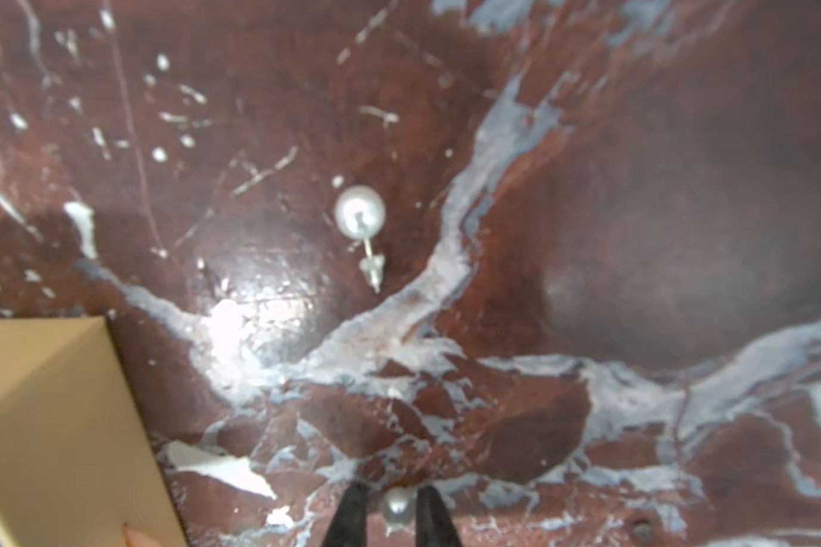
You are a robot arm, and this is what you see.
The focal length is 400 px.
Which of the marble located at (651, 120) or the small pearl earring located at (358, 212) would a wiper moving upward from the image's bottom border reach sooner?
The small pearl earring

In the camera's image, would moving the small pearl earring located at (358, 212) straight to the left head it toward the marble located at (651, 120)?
No

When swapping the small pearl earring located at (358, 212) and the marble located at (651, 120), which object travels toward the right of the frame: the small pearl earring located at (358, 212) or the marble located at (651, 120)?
The small pearl earring

